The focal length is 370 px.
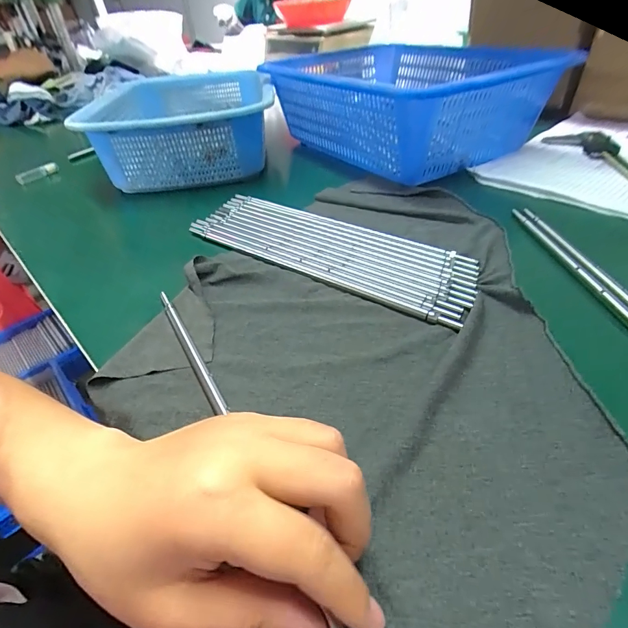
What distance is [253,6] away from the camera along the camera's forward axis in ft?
3.35

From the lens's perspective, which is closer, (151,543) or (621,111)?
(151,543)

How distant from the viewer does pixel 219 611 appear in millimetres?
126

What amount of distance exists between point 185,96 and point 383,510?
72.0 centimetres

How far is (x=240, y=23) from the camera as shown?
1.06 meters

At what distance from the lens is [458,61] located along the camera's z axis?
1.689 ft

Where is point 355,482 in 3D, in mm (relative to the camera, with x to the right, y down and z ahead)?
(15, 59, 132)

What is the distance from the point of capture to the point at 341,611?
12.5 cm

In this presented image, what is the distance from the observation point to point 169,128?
40.3 centimetres

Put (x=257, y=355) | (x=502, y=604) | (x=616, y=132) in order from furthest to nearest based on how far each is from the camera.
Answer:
(x=616, y=132), (x=257, y=355), (x=502, y=604)

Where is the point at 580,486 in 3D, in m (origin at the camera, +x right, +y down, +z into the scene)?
(0.121, 0.078, 0.170)

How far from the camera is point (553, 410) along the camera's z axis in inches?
7.90

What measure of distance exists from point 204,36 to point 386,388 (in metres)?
1.57

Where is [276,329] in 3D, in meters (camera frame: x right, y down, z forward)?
(-0.027, 0.011, 0.267)

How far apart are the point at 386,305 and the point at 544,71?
12.78 inches

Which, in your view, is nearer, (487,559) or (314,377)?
(487,559)

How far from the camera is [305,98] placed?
1.563ft

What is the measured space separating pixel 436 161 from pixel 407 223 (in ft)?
0.36

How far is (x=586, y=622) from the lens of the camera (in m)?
0.14

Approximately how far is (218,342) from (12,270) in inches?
51.74

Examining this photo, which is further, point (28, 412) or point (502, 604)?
point (28, 412)

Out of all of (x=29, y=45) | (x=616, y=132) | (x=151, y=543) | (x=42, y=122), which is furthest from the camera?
(x=29, y=45)

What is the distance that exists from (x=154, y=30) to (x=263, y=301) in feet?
3.63
